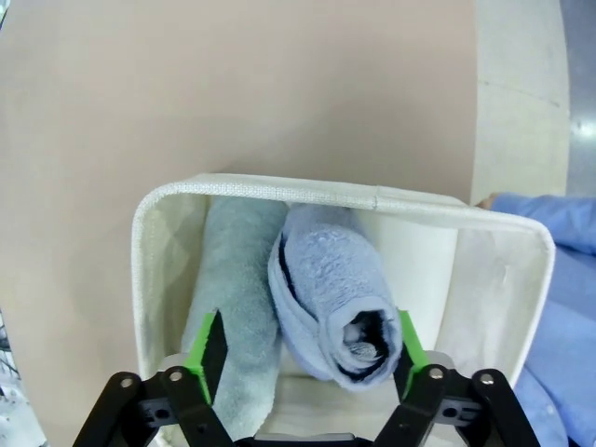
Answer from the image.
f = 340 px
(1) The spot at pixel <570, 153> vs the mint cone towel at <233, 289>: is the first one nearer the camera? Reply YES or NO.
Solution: NO
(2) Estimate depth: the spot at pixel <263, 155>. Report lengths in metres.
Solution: 0.315 metres
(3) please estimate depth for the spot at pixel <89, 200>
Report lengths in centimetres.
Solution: 31.8 centimetres
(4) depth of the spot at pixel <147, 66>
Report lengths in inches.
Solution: 11.5 inches
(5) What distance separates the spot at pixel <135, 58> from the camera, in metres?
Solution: 0.291 metres
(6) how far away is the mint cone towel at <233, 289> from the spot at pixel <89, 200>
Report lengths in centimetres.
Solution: 21.1 centimetres
